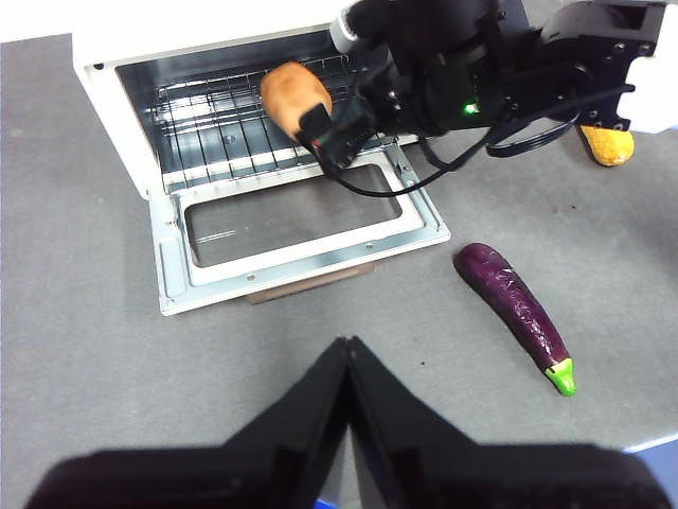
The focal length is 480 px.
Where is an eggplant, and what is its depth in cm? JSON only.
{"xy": [481, 265], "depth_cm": 48.1}
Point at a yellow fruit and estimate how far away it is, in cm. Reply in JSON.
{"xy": [610, 145], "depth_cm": 57.6}
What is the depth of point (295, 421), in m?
0.086
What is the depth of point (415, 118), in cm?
35.8
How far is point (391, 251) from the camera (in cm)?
48.1
